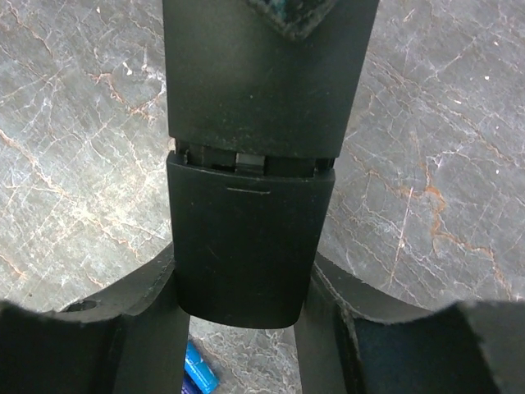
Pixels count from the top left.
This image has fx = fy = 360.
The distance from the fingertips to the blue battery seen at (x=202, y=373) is 8.8 centimetres.
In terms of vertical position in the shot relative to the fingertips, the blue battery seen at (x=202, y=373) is further down.
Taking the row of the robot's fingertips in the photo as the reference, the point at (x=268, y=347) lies below it.
